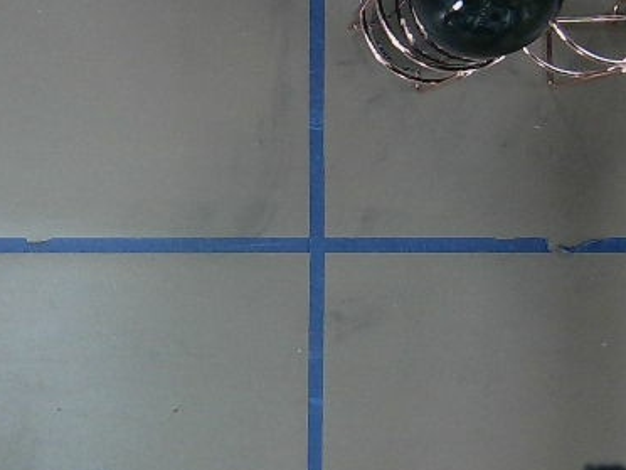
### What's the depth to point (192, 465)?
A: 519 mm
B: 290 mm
A

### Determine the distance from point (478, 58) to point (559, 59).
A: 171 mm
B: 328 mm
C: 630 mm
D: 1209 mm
A

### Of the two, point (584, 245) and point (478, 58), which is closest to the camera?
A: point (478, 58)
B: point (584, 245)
A

